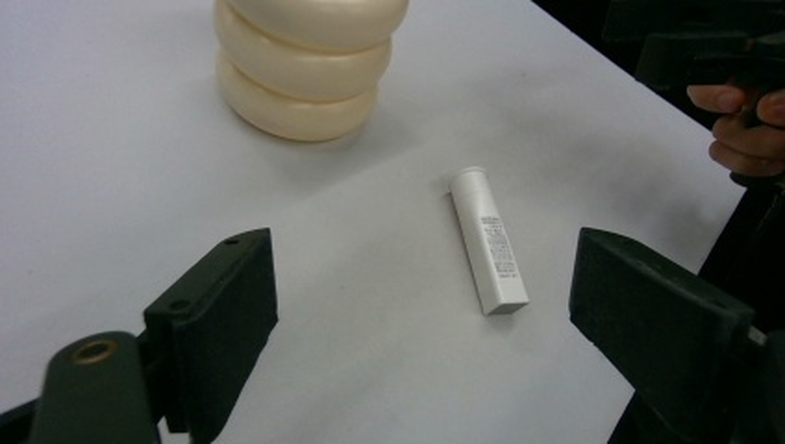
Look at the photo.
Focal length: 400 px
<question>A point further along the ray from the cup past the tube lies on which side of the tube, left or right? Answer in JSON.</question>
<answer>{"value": "right"}</answer>
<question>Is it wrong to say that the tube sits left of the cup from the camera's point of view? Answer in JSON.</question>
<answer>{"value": "yes"}</answer>
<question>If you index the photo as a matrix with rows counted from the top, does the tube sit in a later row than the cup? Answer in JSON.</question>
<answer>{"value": "yes"}</answer>
